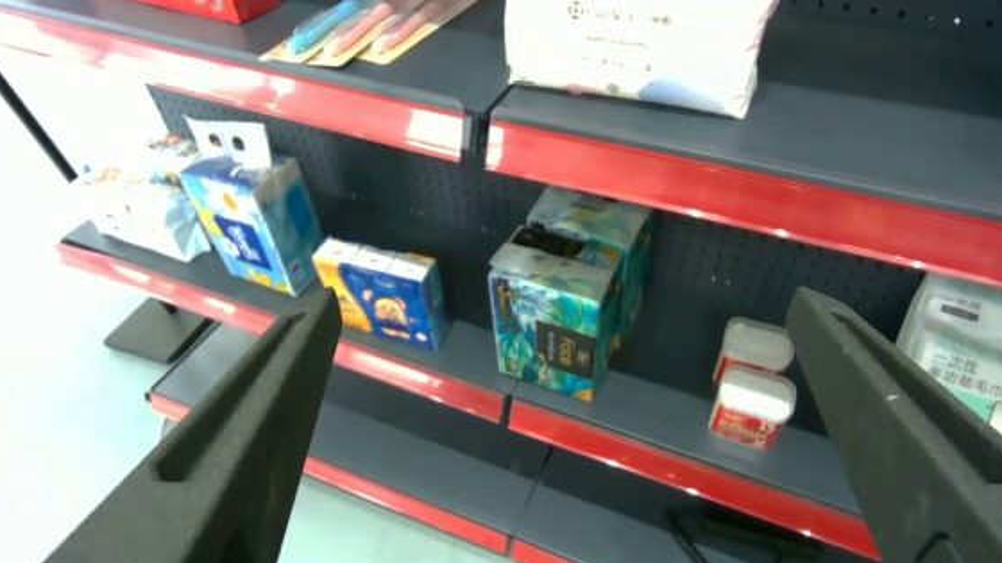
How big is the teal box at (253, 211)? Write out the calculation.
Actual span ≈ 18.0 cm
Edge pixels: (236, 162), (281, 292)
Span in the image = √((281 − 236)² + (292 − 162)²) = 138 px
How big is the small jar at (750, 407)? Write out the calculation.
Actual span ≈ 8.0 cm
Edge pixels: (716, 397), (788, 418)
Span in the image = √((788 − 716)² + (418 − 397)²) = 75 px
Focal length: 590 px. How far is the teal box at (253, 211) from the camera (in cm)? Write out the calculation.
Distance = focal length × actual span / span in the image = 590 × 18.0 / 138 = 77.0 cm
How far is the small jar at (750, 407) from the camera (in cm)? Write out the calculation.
Distance = focal length × actual span / span in the image = 590 × 8.0 / 75 = 62.9 cm
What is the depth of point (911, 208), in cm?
38.5
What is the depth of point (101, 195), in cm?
88.7
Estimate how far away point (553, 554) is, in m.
0.952
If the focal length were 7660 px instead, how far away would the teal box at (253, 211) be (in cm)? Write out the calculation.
Distance = focal length × actual span / span in the image = 7660 × 18.0 / 138 = 999.1 cm
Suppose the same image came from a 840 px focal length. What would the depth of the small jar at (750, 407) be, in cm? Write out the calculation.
Distance = focal length × actual span / span in the image = 840 × 8.0 / 75 = 89.6 cm
